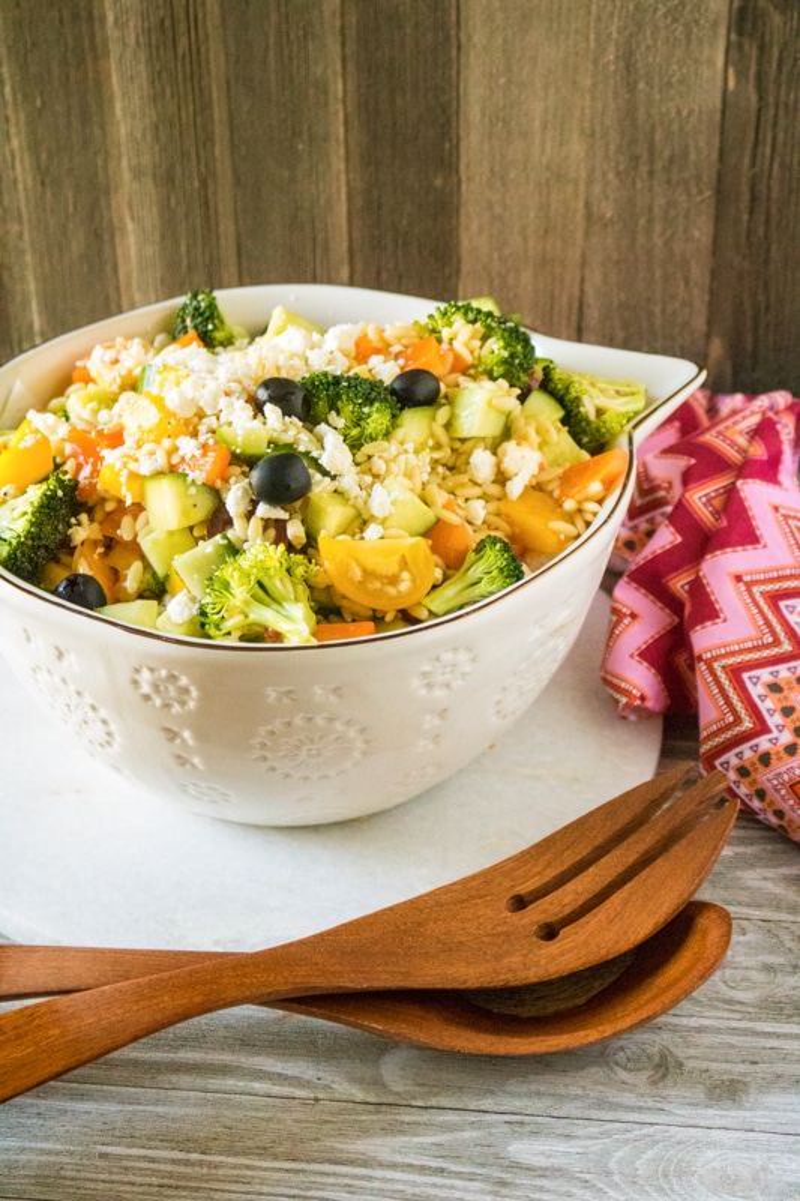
**Camera distance of the yellow vegetable piece at (378, 569) in inches? Round it. Write numbers in words.**
Twenty-four inches.

**Tell me which of the green vegetable piece at (494, 341) and the broccoli floret at (258, 596) is more distant from the lens.**
The green vegetable piece.

**I'm wondering whether the broccoli floret at (258, 596) is less wide than 0.8 inches. Write 1 for yes and 0 for no.**
0

